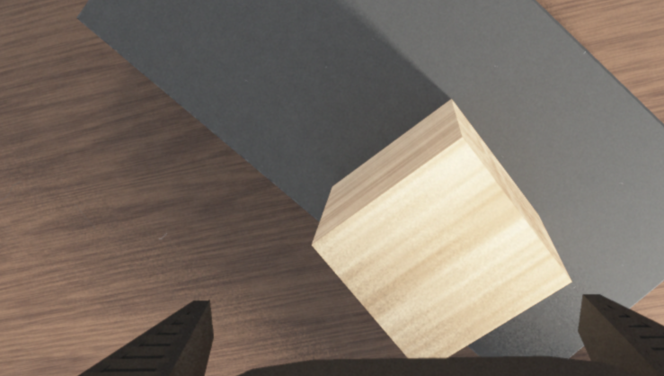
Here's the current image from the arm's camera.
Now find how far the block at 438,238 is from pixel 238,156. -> Around 142 mm, point to point.
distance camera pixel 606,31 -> Pixel 606,31 sits about 259 mm away.
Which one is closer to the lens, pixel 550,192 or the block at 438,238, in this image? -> The closer one is the block at 438,238.
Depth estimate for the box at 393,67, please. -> I'd say 209 mm.
